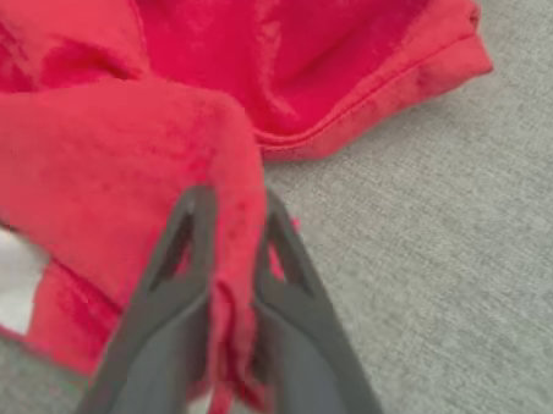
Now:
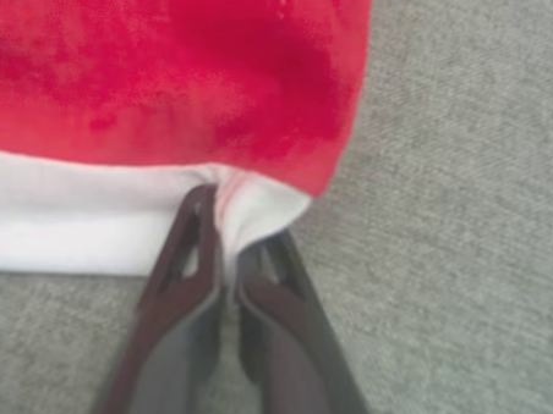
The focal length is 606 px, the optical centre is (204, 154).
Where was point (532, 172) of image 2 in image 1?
out of view
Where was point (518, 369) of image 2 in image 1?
out of view
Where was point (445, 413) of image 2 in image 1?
out of view
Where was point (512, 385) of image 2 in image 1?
out of view
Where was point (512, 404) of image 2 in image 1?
out of view
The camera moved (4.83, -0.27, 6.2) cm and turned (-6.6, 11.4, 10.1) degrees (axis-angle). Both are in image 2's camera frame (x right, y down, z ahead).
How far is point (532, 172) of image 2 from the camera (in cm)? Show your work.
Same point in image 1: out of view, so can't triangulate
Depth by eye ≈ 11.5 cm
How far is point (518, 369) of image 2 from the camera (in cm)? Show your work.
Same point in image 1: out of view, so can't triangulate
Depth by eye ≈ 9.6 cm
